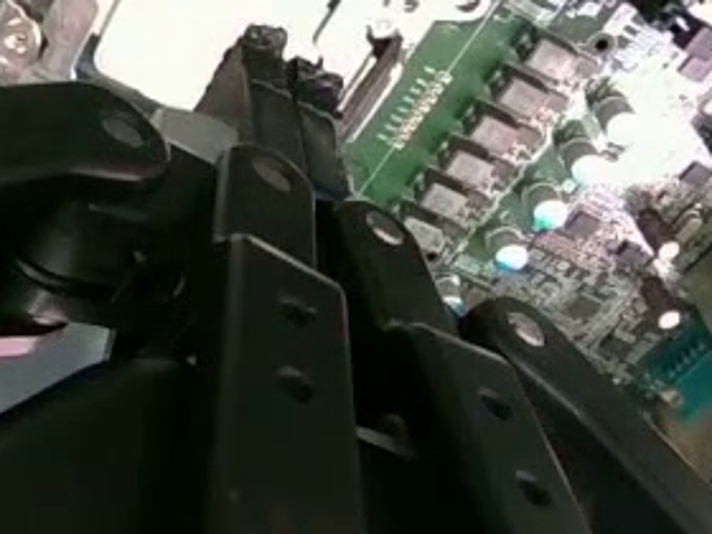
- Does the surface at column 586, row 62 sit beyond the 100 millimetres mark from the camera? (Y/N)
- Y
- Could you tell me how far apart the surface at column 664, row 141 and the surface at column 489, row 57 really are?
- 48 millimetres
- How far does the camera sit from the surface at column 664, row 141?
- 244 millimetres
- Given the surface at column 253, row 214 and the surface at column 489, row 57, return the one farther from the camera.
- The surface at column 489, row 57
- Work out how far the surface at column 387, row 191 is from the camera's viewpoint.
- 246 millimetres
- Compute the depth of the surface at column 443, row 250 in camera coordinates.
- 258 millimetres
